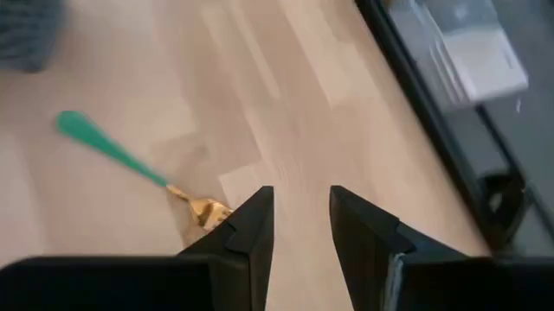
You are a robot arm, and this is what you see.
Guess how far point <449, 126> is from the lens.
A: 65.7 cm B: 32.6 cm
B: 32.6 cm
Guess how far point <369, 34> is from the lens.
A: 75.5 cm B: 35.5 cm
B: 35.5 cm
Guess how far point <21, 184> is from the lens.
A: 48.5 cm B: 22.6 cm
B: 22.6 cm
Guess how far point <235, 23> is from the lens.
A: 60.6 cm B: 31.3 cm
B: 31.3 cm
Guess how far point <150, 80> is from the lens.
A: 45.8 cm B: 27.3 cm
B: 27.3 cm
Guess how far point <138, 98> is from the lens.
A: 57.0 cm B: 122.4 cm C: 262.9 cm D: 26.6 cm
D: 26.6 cm
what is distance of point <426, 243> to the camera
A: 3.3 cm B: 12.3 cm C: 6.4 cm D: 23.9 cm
C: 6.4 cm
